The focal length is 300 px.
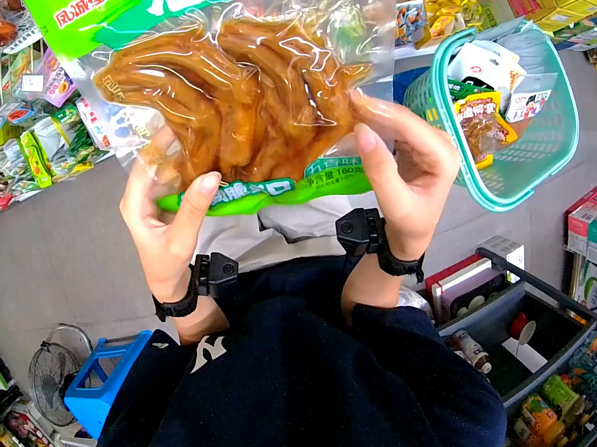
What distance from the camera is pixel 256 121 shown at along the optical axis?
0.533ft

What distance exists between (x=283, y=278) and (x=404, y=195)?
1.006 feet

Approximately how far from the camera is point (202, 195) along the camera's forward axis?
0.184 m

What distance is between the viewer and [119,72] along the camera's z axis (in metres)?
0.121

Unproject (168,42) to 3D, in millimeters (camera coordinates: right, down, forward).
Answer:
(-61, -88, 116)

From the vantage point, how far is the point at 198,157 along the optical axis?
177mm

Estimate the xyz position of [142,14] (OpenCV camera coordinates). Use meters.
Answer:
(-0.072, -0.100, 0.103)

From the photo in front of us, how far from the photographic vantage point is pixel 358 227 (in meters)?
0.271

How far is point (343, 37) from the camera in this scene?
0.130 meters

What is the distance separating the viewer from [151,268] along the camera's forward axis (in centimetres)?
21.8

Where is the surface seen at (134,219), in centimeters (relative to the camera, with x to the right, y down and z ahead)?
(-11.1, -0.1, 18.4)

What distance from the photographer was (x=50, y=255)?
3.647 feet

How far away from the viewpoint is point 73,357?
1161mm

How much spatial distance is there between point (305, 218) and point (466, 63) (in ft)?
1.332
